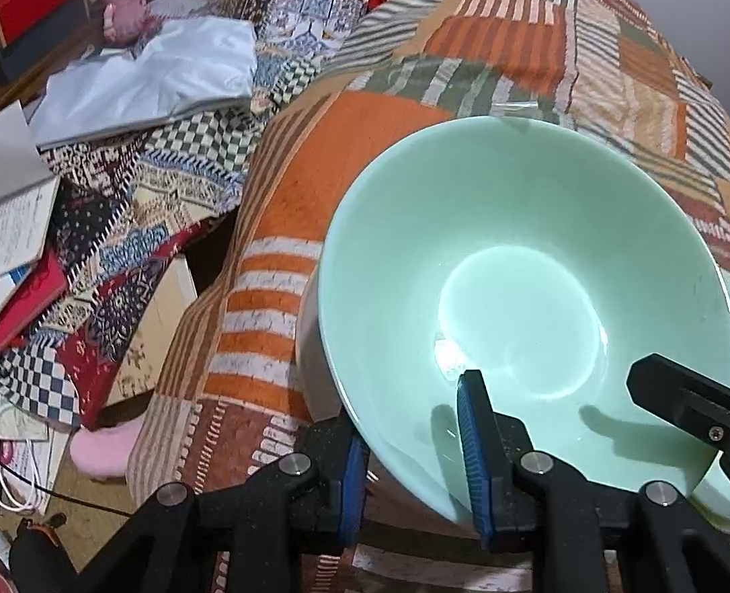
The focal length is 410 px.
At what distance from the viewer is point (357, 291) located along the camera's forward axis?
4.61 inches

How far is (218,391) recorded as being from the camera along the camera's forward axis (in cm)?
19.7

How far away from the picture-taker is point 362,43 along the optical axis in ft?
1.68

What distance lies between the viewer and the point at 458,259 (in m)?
0.15

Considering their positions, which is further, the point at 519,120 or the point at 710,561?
the point at 519,120

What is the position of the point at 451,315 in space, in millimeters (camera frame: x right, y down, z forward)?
(31, 7, 146)

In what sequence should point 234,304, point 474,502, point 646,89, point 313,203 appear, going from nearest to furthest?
point 474,502
point 234,304
point 313,203
point 646,89

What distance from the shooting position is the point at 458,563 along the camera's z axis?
15.0cm

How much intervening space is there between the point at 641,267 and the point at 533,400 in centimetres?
6.9

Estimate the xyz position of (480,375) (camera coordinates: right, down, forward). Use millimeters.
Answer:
(32, 22, 112)

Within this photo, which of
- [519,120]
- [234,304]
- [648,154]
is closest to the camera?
[519,120]

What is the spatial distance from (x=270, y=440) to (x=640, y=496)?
5.83 inches

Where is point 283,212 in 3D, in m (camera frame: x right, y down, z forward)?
(-0.052, -0.053, 0.255)

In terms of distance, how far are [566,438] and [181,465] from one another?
7.33 inches

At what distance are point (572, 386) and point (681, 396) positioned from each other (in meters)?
0.05

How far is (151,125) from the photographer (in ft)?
1.60

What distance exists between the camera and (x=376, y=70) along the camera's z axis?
1.231 ft

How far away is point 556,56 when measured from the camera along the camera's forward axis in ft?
1.37

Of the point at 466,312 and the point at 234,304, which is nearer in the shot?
the point at 466,312

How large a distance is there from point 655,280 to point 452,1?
2.008ft

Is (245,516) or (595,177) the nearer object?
(245,516)

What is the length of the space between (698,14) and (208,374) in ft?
6.73

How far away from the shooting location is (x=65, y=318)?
34.3 cm
